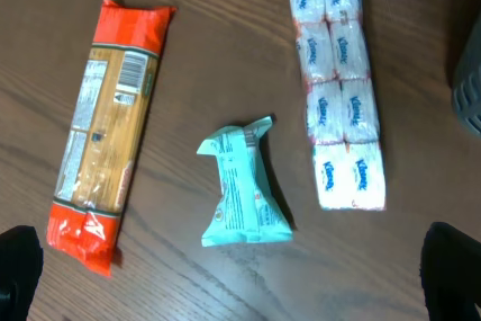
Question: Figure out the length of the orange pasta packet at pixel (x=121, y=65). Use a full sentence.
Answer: The longest measurement of the orange pasta packet at pixel (x=121, y=65) is around 0.277 meters.

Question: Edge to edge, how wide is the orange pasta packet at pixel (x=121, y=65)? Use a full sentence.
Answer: For the orange pasta packet at pixel (x=121, y=65), the width is 0.080 meters.

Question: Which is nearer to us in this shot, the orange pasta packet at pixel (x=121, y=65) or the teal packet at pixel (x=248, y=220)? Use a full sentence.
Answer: Of the orange pasta packet at pixel (x=121, y=65) and the teal packet at pixel (x=248, y=220), nearest the camera position is the teal packet.

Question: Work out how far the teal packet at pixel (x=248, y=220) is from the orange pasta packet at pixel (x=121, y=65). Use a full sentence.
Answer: The distance of the teal packet at pixel (x=248, y=220) from the orange pasta packet at pixel (x=121, y=65) is about 0.212 meters.

